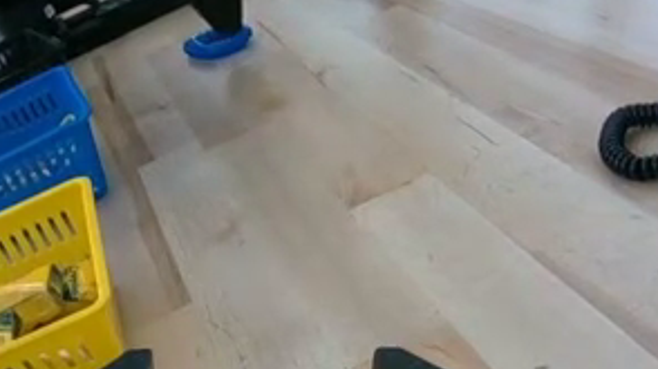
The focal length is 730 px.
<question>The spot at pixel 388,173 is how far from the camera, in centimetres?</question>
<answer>Close to 37.8 centimetres.</answer>
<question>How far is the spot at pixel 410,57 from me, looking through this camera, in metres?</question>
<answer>The depth is 0.477 metres.</answer>
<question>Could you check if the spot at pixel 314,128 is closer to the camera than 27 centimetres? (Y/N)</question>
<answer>N</answer>
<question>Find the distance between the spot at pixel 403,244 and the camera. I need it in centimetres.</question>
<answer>33.0 centimetres.</answer>
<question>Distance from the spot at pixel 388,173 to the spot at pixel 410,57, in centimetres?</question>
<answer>Somewhere around 12.5 centimetres.</answer>
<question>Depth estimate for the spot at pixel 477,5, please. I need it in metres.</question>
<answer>0.514 metres, roughly.</answer>
